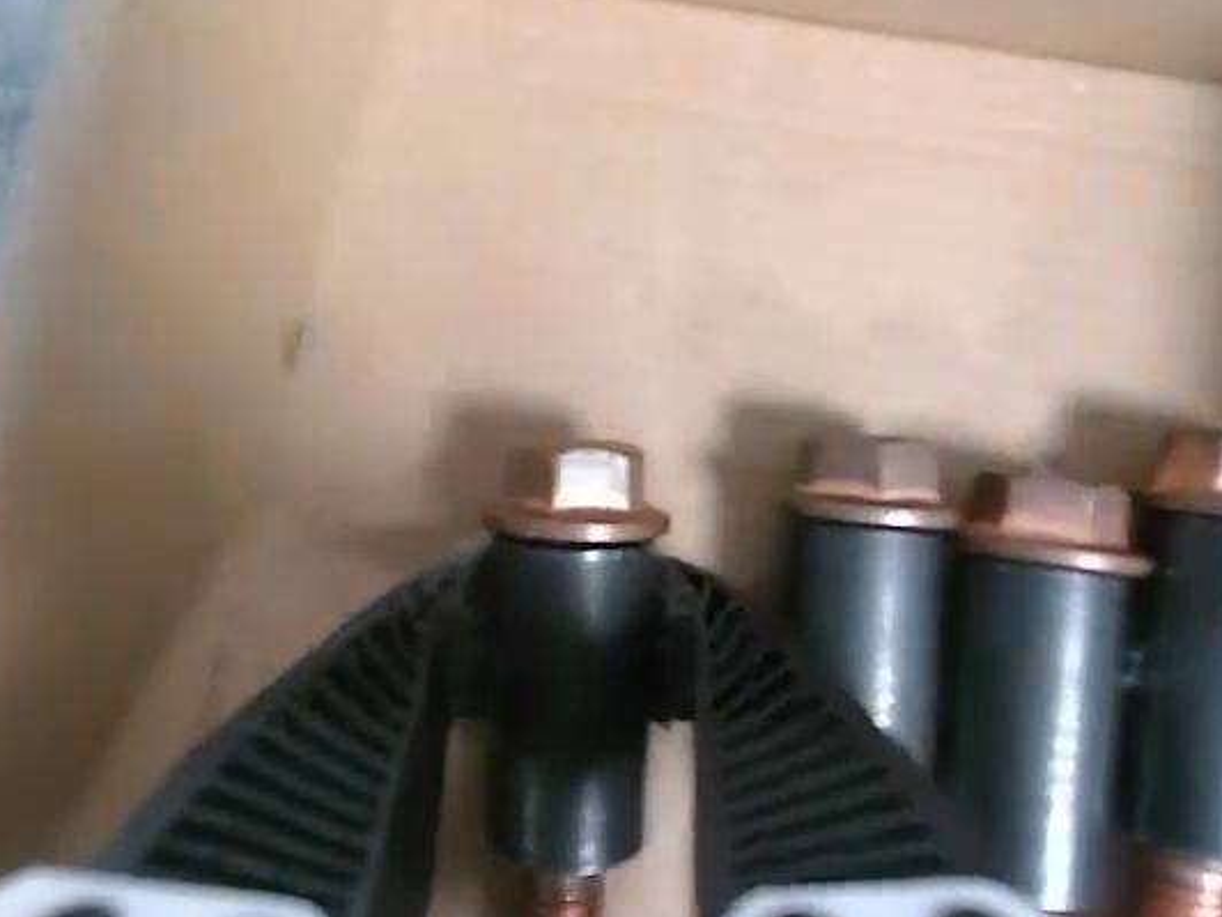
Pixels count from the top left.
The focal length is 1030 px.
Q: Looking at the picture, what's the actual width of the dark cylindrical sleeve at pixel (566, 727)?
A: Around 1.7 cm, I'd say.
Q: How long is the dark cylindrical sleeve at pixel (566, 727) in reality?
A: About 3.2 cm, I think.
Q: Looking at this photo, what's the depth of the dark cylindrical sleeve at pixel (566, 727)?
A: It's about 10.3 cm away.
